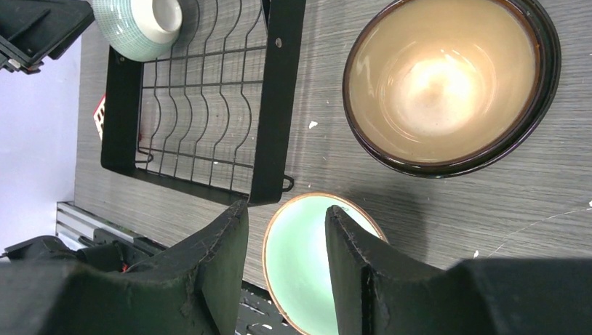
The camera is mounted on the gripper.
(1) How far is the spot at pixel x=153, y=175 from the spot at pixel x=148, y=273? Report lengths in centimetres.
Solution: 44.8 cm
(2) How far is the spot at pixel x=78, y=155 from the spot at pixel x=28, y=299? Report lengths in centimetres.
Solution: 76.2 cm
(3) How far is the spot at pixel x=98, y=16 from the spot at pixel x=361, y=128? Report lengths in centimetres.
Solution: 33.9 cm
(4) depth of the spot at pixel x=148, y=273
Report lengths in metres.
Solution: 0.063 m
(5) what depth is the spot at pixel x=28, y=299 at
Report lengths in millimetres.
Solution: 31 mm
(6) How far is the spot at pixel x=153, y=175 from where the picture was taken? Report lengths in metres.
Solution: 0.472 m
